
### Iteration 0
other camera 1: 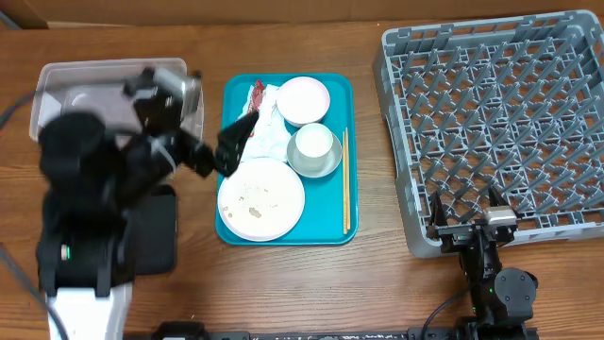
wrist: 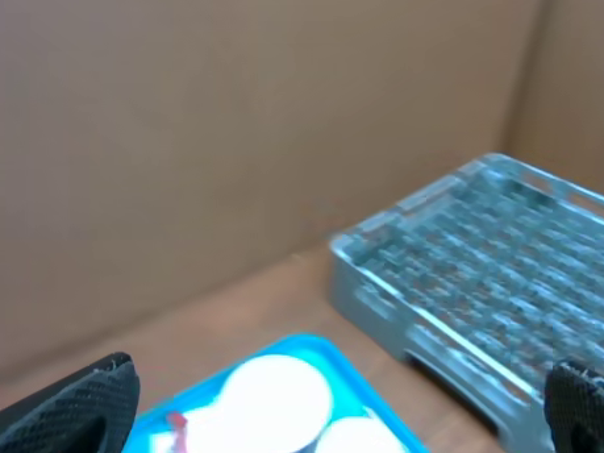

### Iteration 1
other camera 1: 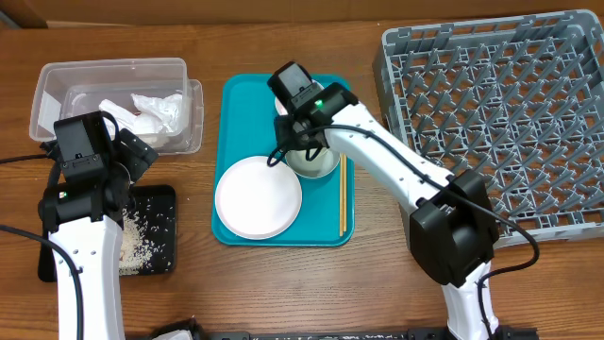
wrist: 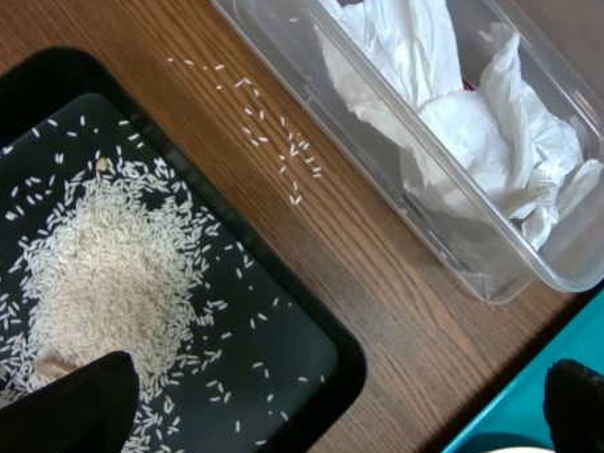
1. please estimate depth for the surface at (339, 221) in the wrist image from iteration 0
796 mm
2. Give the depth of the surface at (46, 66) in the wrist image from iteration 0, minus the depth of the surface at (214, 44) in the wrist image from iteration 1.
107 mm
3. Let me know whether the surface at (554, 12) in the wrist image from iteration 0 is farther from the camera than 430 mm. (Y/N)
Y
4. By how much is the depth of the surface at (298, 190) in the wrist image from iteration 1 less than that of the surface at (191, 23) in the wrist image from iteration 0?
164 mm
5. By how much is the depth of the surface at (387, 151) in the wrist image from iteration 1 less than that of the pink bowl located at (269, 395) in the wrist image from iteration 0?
232 mm
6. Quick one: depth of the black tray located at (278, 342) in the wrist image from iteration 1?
286 mm
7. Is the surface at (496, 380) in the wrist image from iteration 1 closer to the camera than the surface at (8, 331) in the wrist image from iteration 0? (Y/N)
Y
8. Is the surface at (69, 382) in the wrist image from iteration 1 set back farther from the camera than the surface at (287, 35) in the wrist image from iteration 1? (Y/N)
N
